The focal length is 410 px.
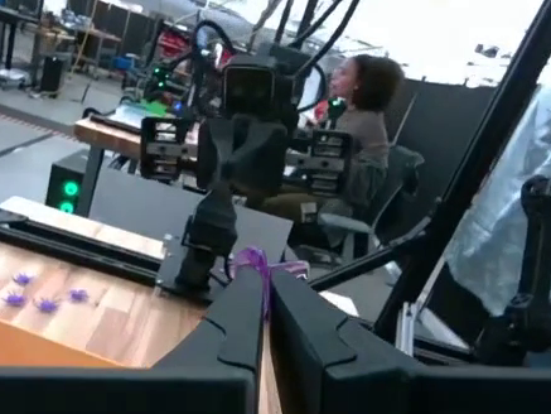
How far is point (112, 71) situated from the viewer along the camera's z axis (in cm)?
532.2

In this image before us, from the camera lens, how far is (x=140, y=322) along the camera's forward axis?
0.583 m

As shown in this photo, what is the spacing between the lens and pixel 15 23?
496.2 centimetres

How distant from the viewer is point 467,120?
3382 millimetres

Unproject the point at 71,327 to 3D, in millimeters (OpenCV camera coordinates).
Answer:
(-275, 162, 518)

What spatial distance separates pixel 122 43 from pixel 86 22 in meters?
0.528

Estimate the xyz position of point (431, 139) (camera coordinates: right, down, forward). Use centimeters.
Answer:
(135.2, -58.8, 375.5)

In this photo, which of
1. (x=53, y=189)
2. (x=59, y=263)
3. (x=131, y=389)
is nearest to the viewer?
(x=131, y=389)

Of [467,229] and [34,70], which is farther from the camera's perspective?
[34,70]

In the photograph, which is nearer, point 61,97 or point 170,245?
point 170,245

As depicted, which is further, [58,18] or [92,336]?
[58,18]

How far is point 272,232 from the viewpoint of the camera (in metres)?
1.695

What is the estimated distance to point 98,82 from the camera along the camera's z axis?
5399mm

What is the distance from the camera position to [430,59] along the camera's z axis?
4.767m

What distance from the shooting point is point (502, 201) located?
2.651 meters

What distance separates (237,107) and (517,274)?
2335 millimetres

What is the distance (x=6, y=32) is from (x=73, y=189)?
14.506ft

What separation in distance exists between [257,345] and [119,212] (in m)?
1.646

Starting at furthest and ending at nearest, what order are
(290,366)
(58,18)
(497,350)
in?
(58,18) > (497,350) > (290,366)

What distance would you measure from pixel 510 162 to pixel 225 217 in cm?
254.0

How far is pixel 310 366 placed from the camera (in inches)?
2.58

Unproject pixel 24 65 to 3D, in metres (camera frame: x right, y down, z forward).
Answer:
(-3.383, -1.922, 5.178)

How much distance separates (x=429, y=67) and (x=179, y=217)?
4.135 m
